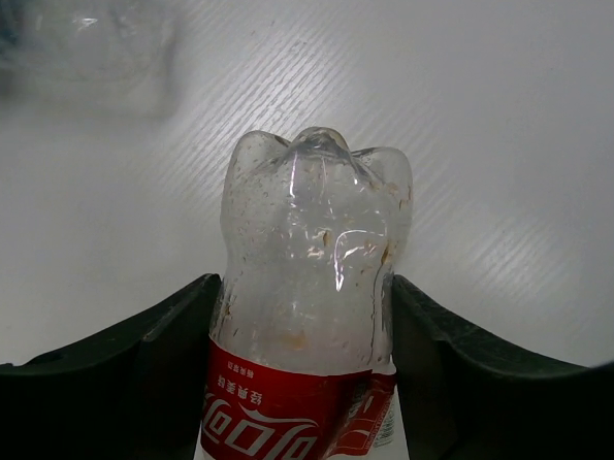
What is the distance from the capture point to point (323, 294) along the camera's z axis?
0.359ft

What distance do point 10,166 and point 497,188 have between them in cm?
22.1

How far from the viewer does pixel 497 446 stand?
6.1 cm

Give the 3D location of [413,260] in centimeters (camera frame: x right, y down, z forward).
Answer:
(4.8, 1.4, 18.1)

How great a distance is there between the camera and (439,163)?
182 mm

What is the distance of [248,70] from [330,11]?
46mm

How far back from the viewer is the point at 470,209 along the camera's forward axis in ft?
0.59

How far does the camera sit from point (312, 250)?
0.370ft

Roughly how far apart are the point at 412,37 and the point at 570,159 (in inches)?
3.59

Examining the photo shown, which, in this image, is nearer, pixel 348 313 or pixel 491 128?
pixel 348 313

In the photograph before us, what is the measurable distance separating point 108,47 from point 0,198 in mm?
84

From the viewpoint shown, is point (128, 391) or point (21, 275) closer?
point (128, 391)

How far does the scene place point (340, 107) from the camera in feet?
0.60

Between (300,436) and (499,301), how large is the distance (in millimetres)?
122

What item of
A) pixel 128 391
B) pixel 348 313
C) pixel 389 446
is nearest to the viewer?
pixel 128 391

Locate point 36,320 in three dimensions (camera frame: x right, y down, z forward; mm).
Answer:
(-122, 41, 184)

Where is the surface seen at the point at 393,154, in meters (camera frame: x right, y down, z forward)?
(0.038, -0.033, 0.176)

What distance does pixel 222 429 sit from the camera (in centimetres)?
10.4

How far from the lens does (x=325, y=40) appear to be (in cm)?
18.3

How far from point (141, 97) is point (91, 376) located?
0.15m

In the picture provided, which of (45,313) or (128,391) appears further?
(45,313)

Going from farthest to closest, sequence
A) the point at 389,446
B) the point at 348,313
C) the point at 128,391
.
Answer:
the point at 389,446 → the point at 348,313 → the point at 128,391

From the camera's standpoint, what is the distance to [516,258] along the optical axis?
0.591 feet
